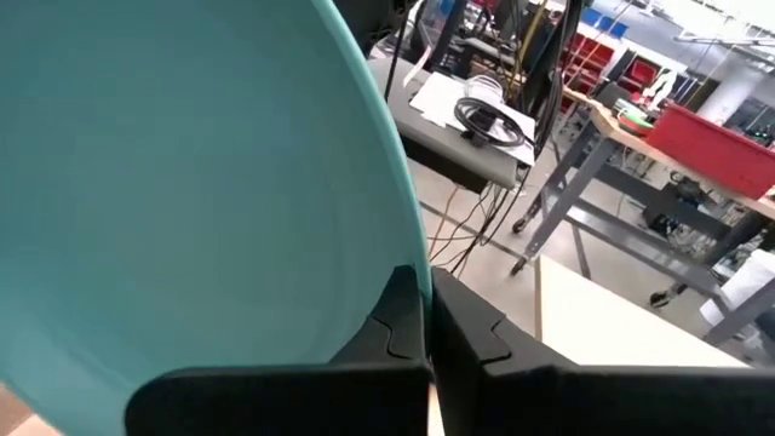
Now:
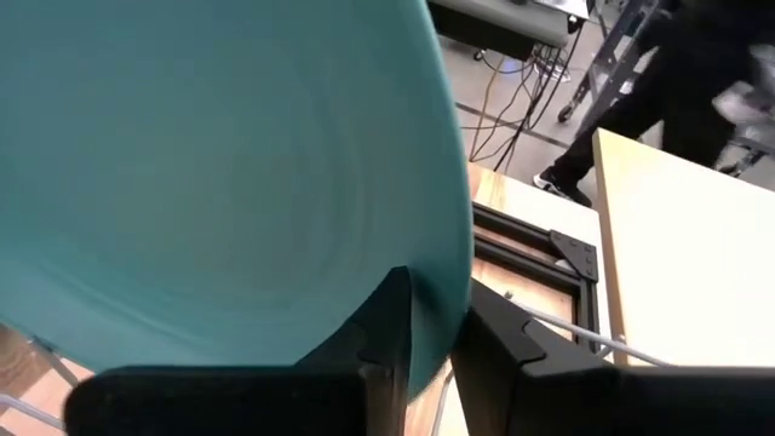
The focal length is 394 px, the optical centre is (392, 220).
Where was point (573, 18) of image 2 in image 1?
[521, 163]
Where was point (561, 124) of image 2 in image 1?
[515, 234]
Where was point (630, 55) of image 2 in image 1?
[576, 184]
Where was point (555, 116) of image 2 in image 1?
[510, 227]
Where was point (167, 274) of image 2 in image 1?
hidden
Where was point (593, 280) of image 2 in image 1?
hidden
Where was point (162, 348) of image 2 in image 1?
out of view
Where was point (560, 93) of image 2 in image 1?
[516, 207]
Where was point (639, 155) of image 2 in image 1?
[574, 285]
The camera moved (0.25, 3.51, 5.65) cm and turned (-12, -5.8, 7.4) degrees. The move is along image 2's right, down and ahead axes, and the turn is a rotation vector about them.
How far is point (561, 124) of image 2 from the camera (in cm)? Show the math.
Match in image 1: (515, 234)
Lens distortion: small
Without the rotation = (515, 234) rotated by (12, 5.8, -7.4) degrees = (559, 130)
Disparity in y = 130 - 124 = 6 px, too small to triangulate
Depth ~ 251.6 cm
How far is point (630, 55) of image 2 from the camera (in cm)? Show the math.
Match in image 1: (576, 184)
Lens distortion: small
Without the rotation = (576, 184) rotated by (12, 5.8, -7.4) degrees = (626, 64)
Disparity in y = 64 - 55 = 9 px, too small to triangulate
Depth ~ 183.4 cm
